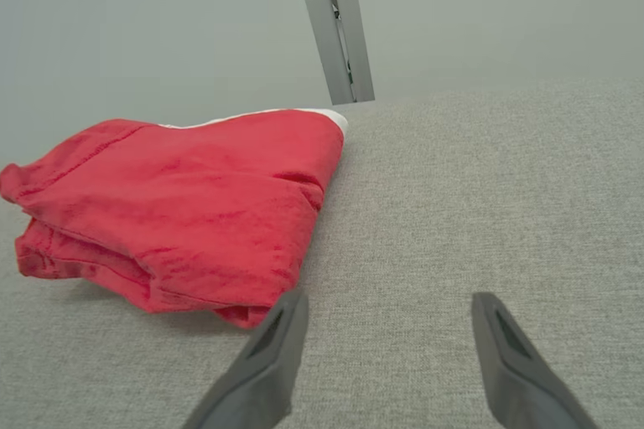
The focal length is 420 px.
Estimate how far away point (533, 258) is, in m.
0.195
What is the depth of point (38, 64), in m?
0.697
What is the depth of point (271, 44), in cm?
64.8
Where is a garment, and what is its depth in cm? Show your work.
Position in the image: (171, 209)
Opposite edges: (24, 233), (316, 215)
Apparent span = √((316 - 24)² + (233 - 215)²) = 293 px
Physical span ≈ 15.0 cm
Depth = focal length × physical span / apparent span = 420 × 15.0 / 293 = 21.5 cm
